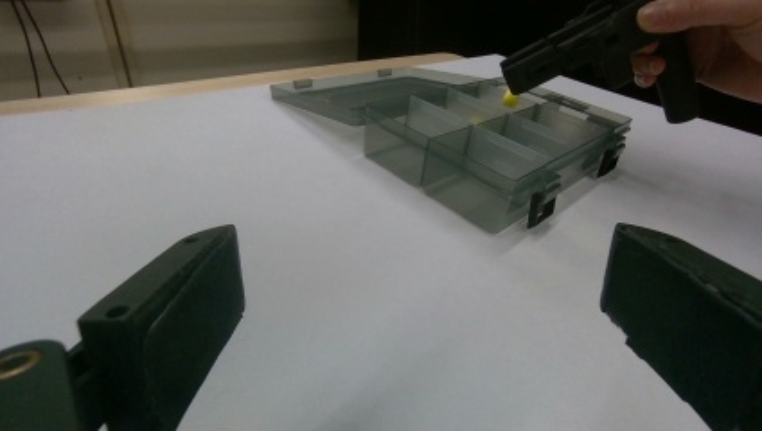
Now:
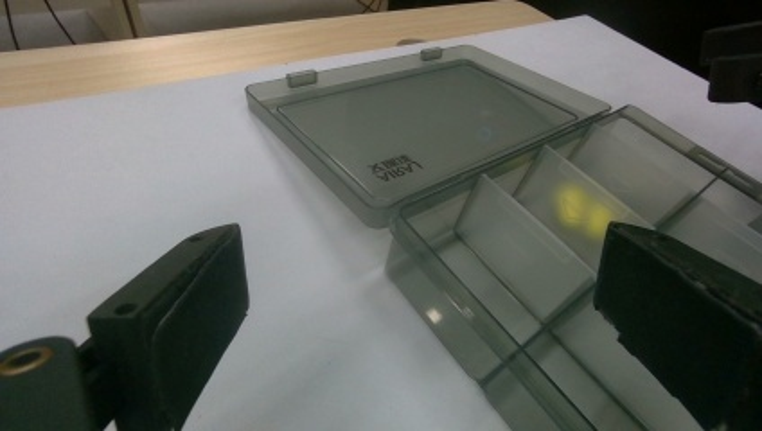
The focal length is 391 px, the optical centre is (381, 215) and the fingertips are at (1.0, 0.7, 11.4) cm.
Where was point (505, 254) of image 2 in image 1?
[432, 133]
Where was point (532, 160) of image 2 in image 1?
[444, 96]
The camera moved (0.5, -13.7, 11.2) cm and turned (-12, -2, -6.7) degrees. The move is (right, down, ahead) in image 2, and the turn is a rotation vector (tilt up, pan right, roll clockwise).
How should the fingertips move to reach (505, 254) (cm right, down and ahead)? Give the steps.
Match in image 1: (432, 133)
Lens distortion: small
Corrected for the turn = (432, 133) rotated by (12, 2, 6.7) degrees = (465, 50)
Parallax in y = 50 - 254 = -204 px
Pixels from centre = 50 - 215 = -165 px
Depth = (focal length · move down - pixels from centre · move ahead) / parallax = (391 · (-13.7) - (-165) · 11.2) / (-204) = (-5356.7 - (-1848)) / (-204) = -3508.7 / (-204) = 17.2 cm
Right of the camera = (x - centre x) · depth / focal length = (505 - 381) · 17.2 / 391 = 5.5 cm
Down from the camera = (y - centre y) · depth / focal length = (254 - 215) · 17.2 / 391 = 1.7 cm
From the fingertips = (right, down, depth) - fingertips = (5.5, 1.7, 17.2) - (1.0, 0.7, 11.4) = (4.5, 1.0, 5.8) cm
Is that point where the fingertips would close? no
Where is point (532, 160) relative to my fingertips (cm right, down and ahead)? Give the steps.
Match in image 1: (444, 96)
Lens distortion: small
Corrected for the turn = (444, 96) rotated by (12, 2, 6.7) degrees = (484, 8)
Parallax in y = 8 - 160 = -152 px
Pixels from centre = 8 - 215 = -207 px
Depth = (focal length · move down - pixels from centre · move ahead) / parallax = (391 · (-13.7) - (-207) · 11.2) / (-152) = (-5356.7 - (-2318.4)) / (-152) = -3038.3 / (-152) = 20.0 cm
Right of the camera = (x - centre x) · depth / focal length = (532 - 381) · 20.0 / 391 = 7.7 cm
Down from the camera = (y - centre y) · depth / focal length = (160 - 215) · 20.0 / 391 = -2.8 cm
From the fingertips = (right, down, depth) - fingertips = (7.7, -2.8, 20.0) - (1.0, 0.7, 11.4) = (6.7, -3.5, 8.6) cm
Is that point where the fingertips would close? no
